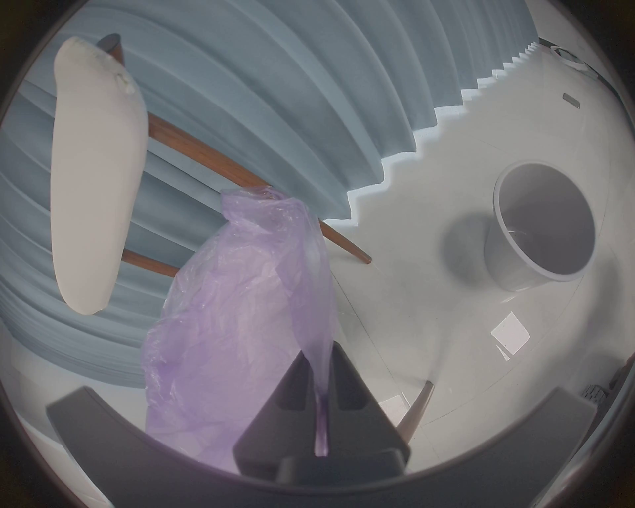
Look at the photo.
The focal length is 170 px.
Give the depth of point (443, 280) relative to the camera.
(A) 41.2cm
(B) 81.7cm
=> A
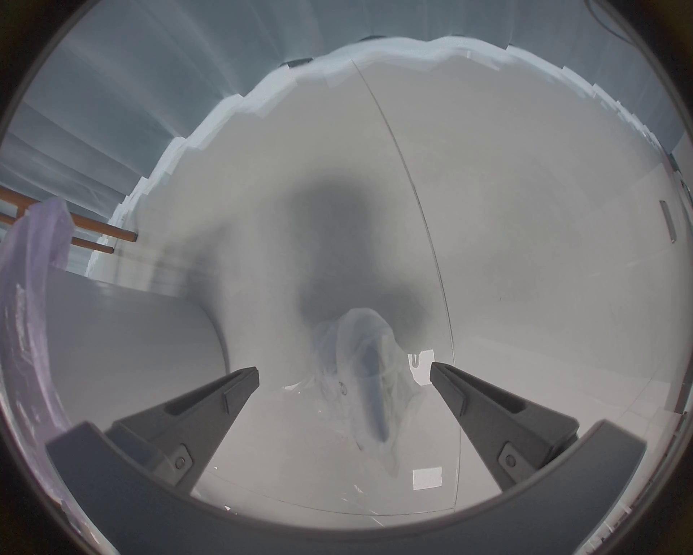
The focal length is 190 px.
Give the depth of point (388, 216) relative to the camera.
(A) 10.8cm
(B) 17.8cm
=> B
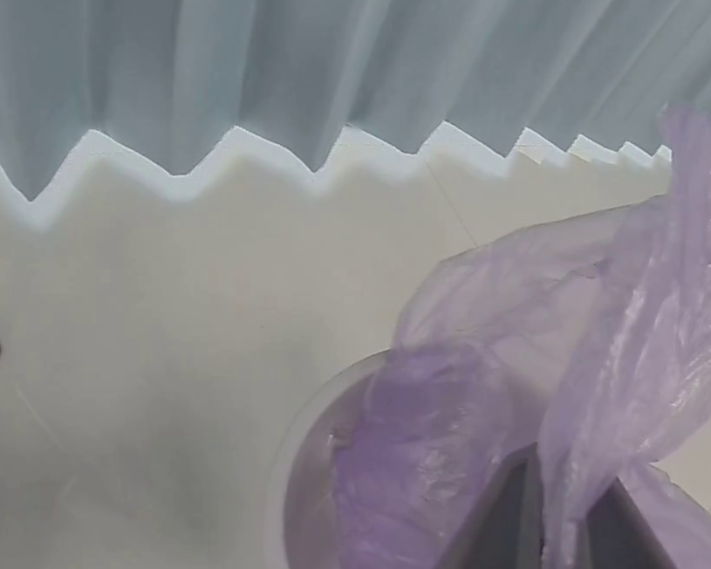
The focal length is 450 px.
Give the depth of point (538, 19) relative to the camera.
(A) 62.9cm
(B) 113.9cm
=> A
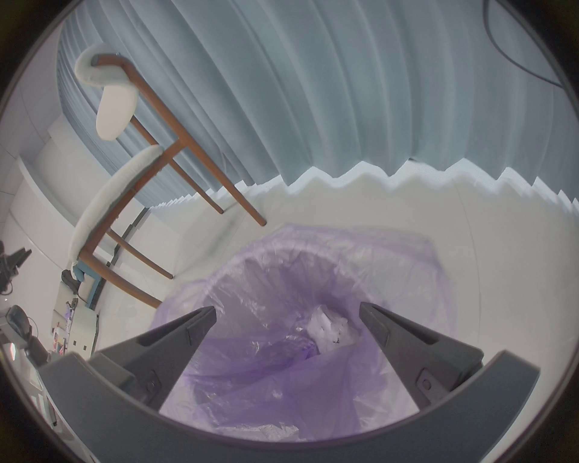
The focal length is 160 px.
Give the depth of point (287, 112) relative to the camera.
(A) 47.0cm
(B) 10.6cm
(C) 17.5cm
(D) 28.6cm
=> A
